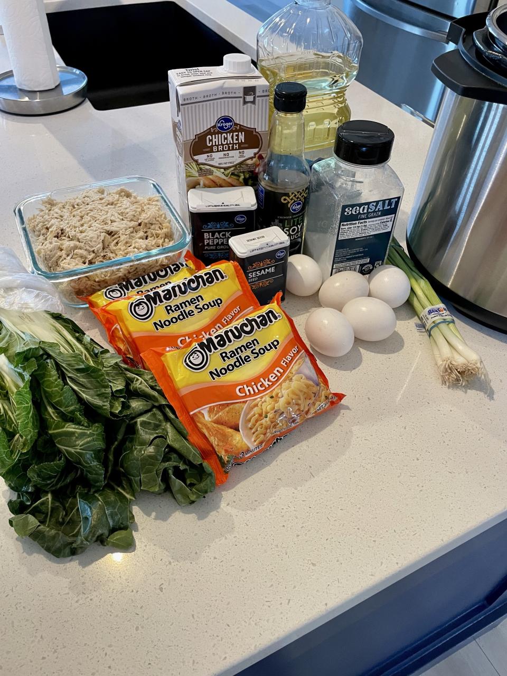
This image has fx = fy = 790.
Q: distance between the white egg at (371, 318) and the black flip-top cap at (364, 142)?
roughly 15.4 centimetres
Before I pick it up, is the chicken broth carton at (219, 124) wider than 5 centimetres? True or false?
true
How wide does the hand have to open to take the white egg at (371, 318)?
roughly 4.9 centimetres
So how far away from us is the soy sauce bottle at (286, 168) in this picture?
roughly 71.5 centimetres
